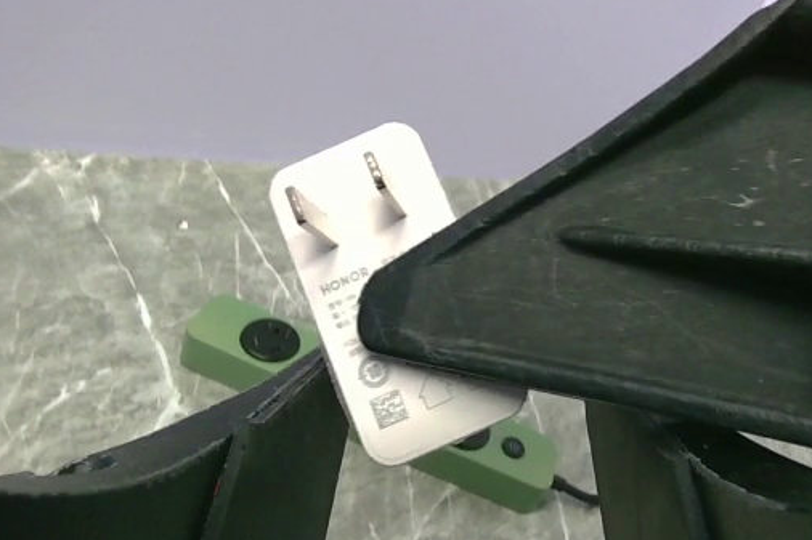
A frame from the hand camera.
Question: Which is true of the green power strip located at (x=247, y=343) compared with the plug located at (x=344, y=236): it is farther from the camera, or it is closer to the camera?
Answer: farther

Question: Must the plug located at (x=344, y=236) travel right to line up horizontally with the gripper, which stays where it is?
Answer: yes

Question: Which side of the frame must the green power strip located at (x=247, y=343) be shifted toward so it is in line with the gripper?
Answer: right

